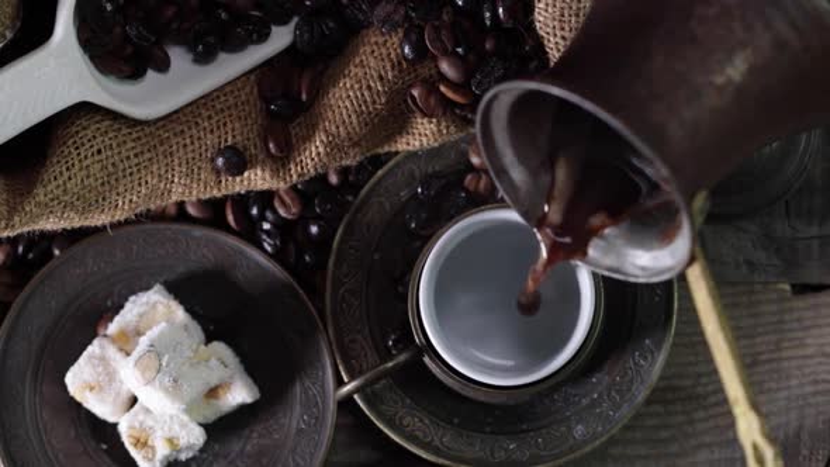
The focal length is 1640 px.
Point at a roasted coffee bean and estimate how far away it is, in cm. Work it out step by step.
Location: (320, 34)
Edges: (294, 33), (346, 35)
Apparent size = √((346 - 294)² + (35 - 33)²) = 52 px
Actual size ≈ 1.5 cm
Depth = focal length × actual size / apparent size = 1640 × 1.5 / 52 = 47.3 cm
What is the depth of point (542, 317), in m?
0.479
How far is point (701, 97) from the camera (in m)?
0.372
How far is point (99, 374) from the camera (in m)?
0.480
